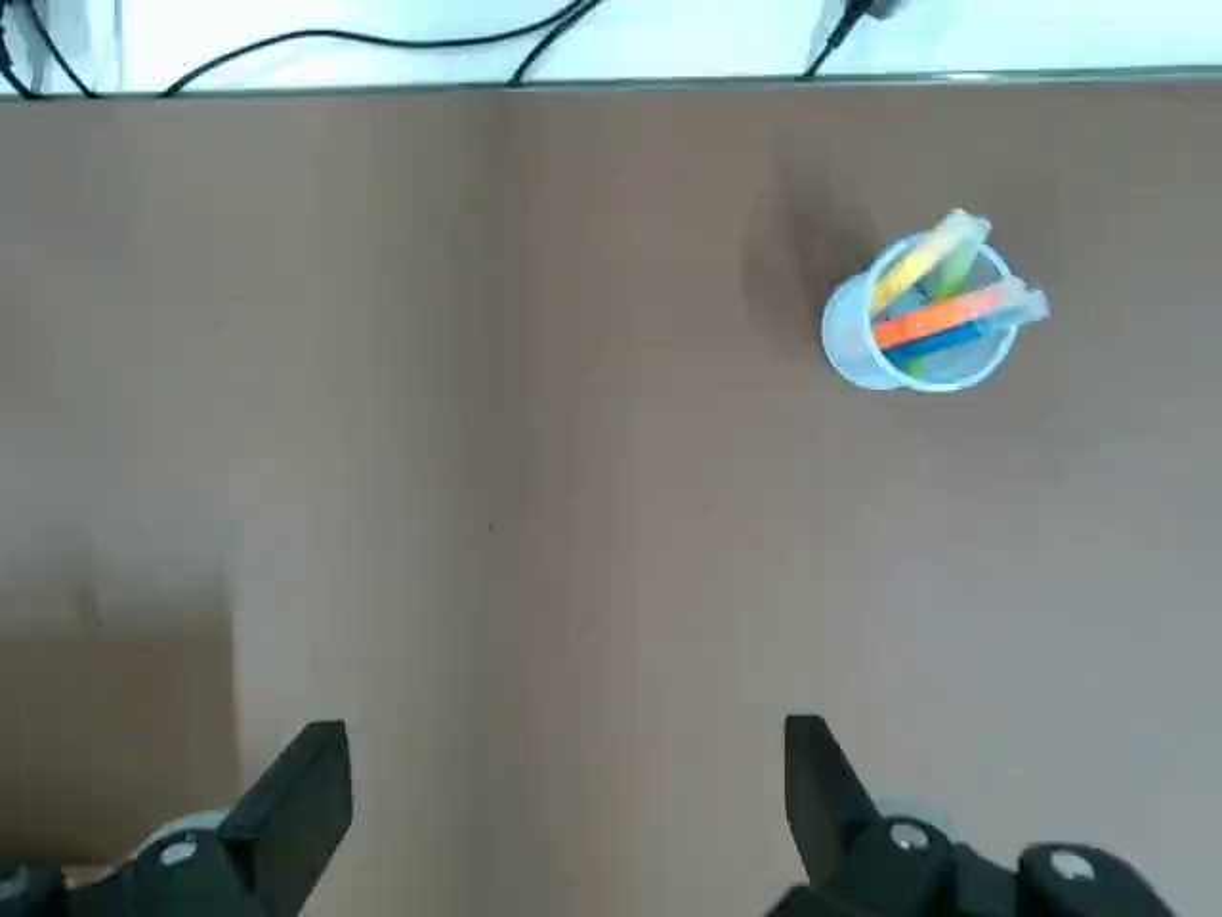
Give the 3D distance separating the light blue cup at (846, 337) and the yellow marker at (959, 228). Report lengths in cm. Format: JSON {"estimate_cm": 9.8}
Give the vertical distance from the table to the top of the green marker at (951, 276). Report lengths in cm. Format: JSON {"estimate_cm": 11.0}
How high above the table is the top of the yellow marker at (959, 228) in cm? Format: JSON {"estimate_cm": 12.3}
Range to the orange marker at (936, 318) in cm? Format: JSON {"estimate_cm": 43.1}
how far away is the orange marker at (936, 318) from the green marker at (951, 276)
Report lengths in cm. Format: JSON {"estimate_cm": 2.5}
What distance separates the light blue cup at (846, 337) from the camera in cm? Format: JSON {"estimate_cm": 46.7}
